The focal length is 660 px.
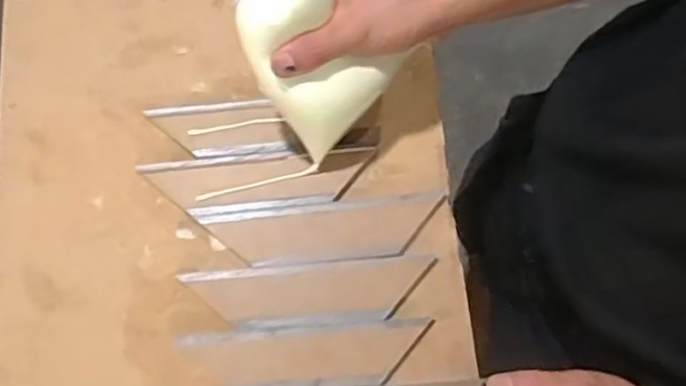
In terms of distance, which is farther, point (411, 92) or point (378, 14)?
point (411, 92)

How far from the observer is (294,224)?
49.9cm

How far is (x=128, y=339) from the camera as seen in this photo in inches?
18.96

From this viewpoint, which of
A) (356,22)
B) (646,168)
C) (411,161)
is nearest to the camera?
(646,168)

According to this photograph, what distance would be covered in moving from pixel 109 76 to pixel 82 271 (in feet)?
0.531

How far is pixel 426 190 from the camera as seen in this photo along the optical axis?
20.23 inches

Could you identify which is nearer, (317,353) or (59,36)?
(317,353)

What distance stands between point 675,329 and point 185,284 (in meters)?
0.321

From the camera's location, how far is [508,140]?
0.663 meters

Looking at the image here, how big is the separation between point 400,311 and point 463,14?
0.694 ft

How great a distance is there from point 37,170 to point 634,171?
425mm

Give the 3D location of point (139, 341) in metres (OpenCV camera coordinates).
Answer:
(-0.150, 0.109, 0.481)

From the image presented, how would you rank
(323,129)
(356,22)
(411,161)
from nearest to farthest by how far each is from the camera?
(356,22) → (323,129) → (411,161)

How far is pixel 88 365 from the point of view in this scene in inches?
18.66

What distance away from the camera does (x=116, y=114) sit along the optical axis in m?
0.532

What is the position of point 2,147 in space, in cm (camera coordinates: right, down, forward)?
(-27.0, -3.6, 51.2)

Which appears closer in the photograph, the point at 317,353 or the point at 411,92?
the point at 317,353

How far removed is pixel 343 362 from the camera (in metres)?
0.472

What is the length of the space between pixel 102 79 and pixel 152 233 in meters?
0.139

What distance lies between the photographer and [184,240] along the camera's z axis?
503 millimetres

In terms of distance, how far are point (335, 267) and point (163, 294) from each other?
13.0cm

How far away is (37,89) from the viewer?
52.9 cm

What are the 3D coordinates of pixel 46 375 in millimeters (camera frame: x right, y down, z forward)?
(-215, 133, 471)
